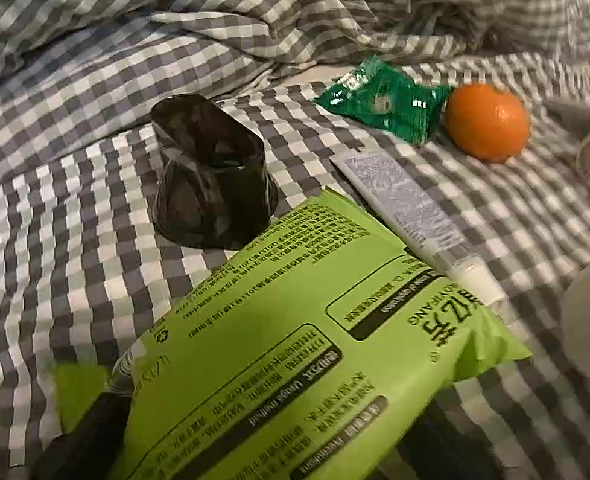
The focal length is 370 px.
nearest pick (point (348, 336), point (61, 173))	point (348, 336)
camera range to point (111, 81) (inches)	8
sensor-to-point (244, 479) distance (inches)	3
point (196, 281) depth (inches)	6
